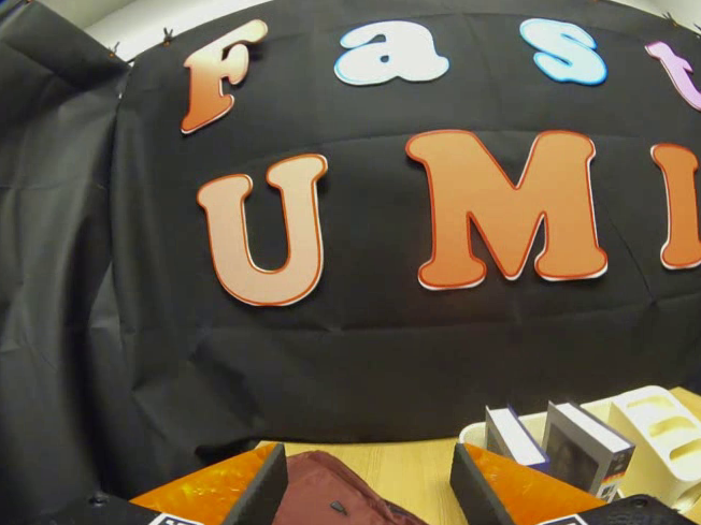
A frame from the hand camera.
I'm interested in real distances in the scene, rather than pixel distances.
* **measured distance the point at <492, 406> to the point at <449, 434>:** 0.122m
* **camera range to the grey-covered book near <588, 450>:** 0.244m
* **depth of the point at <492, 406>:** 0.613m
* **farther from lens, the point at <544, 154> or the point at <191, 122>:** the point at <191, 122>
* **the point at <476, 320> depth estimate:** 0.604m
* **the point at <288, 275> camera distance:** 0.663m
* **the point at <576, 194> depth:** 0.522m
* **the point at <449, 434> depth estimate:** 0.641m
